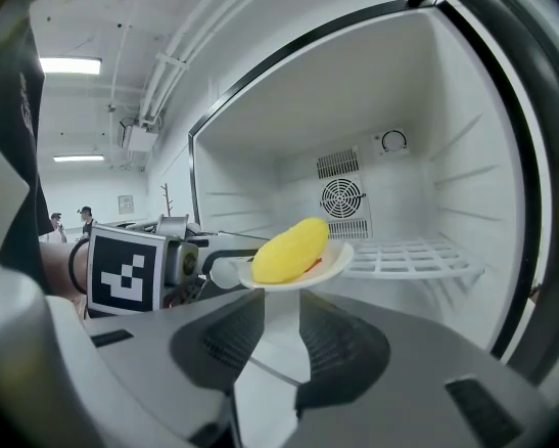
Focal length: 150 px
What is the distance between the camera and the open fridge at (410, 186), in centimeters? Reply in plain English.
Measured from the camera, the open fridge at (410, 186) is 22.3 cm away.
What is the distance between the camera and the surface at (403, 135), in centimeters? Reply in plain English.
Measured from the camera, the surface at (403, 135) is 21.0 cm away.
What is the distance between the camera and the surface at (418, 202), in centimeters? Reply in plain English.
Measured from the camera, the surface at (418, 202) is 21.8 cm away.
